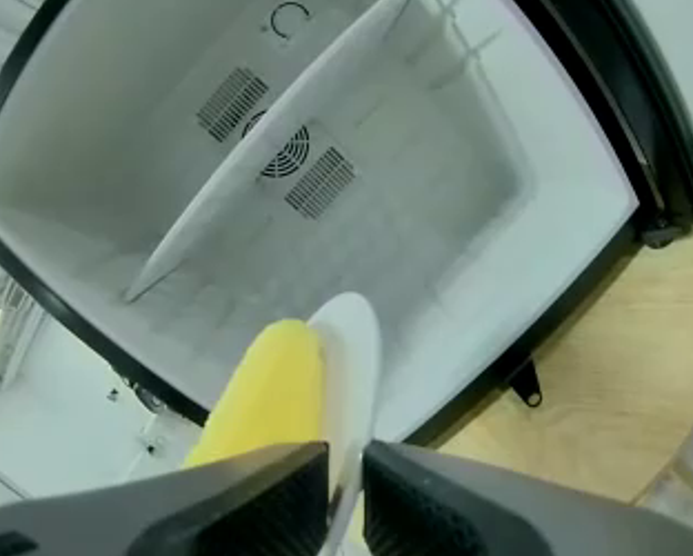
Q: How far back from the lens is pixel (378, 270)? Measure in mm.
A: 447 mm
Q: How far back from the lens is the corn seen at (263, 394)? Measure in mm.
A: 135 mm
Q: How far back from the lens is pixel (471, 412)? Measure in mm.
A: 294 mm
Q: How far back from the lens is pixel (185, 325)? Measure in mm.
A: 291 mm
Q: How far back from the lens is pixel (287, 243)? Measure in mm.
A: 426 mm
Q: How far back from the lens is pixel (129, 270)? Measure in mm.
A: 288 mm
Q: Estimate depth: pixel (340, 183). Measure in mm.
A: 412 mm
